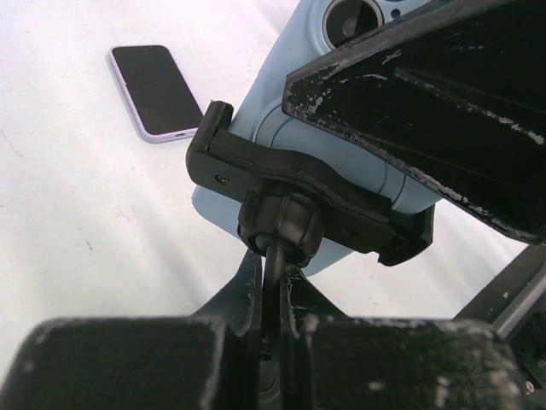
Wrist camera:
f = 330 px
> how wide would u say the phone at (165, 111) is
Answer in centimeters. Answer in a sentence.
The span of the phone at (165, 111) from edge to edge is 7.7 cm.
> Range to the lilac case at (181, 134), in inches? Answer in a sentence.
Seen from the camera, the lilac case at (181, 134) lies at a depth of 14.7 in.
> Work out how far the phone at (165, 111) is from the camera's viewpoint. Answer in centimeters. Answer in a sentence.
The camera is separated from the phone at (165, 111) by 38.0 cm.
